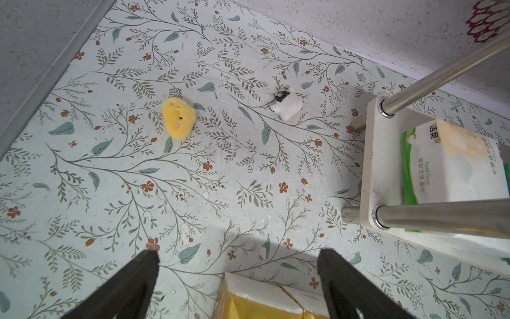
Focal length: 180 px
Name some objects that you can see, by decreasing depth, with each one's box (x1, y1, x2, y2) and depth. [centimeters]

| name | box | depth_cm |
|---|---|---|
| white plush toy | [270, 88, 303, 121] | 29.9 |
| yellow plush toy | [162, 98, 196, 139] | 26.5 |
| white shelf rack | [359, 96, 510, 275] | 24.3 |
| yellow tissue pack | [213, 272, 329, 319] | 18.0 |

